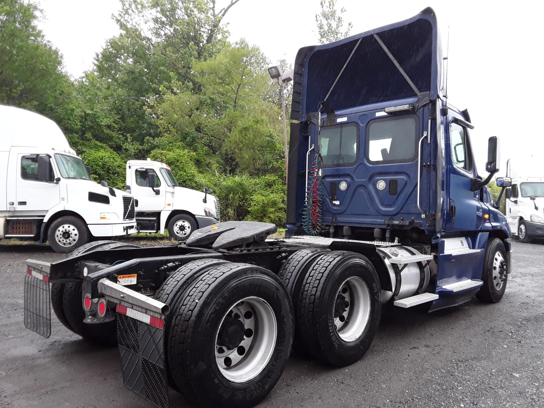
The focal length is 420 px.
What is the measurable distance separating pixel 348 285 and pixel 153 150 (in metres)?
18.1

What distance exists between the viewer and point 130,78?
88.3ft

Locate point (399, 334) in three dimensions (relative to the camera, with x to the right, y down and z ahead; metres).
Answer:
(1.36, 1.39, 4.48)

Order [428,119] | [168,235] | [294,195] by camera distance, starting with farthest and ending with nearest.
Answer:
[168,235], [294,195], [428,119]

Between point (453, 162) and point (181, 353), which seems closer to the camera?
point (181, 353)

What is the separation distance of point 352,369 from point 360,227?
2322 mm

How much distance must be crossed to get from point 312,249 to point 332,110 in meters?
2.50

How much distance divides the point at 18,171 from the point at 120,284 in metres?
8.64

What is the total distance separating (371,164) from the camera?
5.30 metres

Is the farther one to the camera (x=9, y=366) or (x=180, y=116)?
(x=180, y=116)

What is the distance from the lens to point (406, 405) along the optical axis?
2906 millimetres

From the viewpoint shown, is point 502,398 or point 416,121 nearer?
point 502,398

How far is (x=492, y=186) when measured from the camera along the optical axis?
26109 millimetres

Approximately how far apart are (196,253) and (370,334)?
1.79 metres

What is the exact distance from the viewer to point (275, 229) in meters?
4.04

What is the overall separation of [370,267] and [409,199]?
1433 millimetres

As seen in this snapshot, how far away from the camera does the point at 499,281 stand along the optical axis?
19.6 ft

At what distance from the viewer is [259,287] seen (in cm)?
289

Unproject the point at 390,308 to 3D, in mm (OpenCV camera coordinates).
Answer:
(1571, 1384, 5590)

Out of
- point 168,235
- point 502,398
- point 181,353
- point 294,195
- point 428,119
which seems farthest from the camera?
point 168,235

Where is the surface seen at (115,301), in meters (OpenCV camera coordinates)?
(-0.99, 0.62, 2.67)

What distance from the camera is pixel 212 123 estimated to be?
850 inches

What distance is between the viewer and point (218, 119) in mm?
22438
